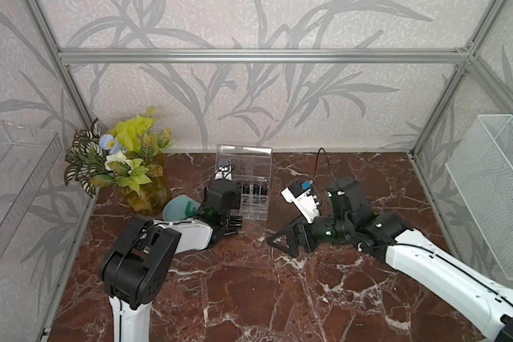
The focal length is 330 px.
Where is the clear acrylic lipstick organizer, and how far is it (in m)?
(253, 171), 1.172 m
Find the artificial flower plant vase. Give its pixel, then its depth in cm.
(127, 156), 90.5 cm
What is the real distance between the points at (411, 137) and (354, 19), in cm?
53.2
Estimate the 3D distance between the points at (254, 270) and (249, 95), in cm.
56.4
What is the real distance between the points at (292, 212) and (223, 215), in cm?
32.2
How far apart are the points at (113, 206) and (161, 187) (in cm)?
16.6
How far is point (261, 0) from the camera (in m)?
0.87
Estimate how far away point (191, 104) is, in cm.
111.7
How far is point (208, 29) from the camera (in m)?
0.93
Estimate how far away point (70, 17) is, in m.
0.89
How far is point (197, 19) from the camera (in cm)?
90.4
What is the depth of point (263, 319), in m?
0.85
